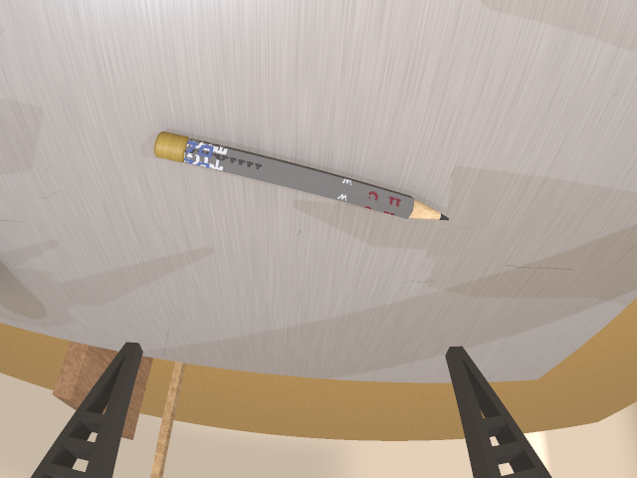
Find which of the point at 491,71 and the pencil at 291,175 lies farther from the camera.
the pencil at 291,175
distance from camera to the point at 98,123?
0.134 meters
Please tell me the depth of the point at 584,7 as seen from the camera.
0.090 meters
How far is the point at 98,123 from the pencil at 291,175?
0.083 meters
Depth reading at the point at 631,248?
0.177 meters
